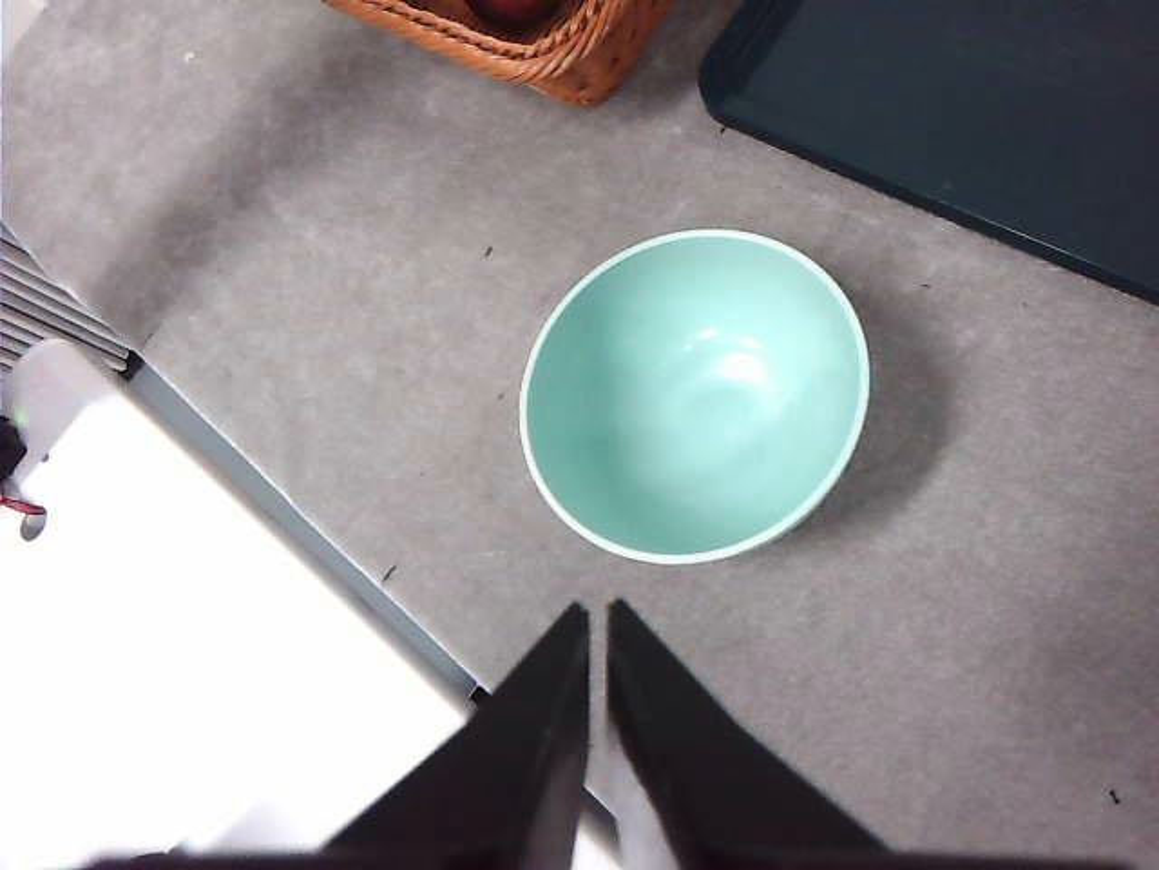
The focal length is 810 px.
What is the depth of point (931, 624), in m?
0.276
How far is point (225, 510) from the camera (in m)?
0.399
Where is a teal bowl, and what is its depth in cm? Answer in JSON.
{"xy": [694, 399], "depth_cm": 32.8}
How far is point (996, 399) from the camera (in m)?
0.291
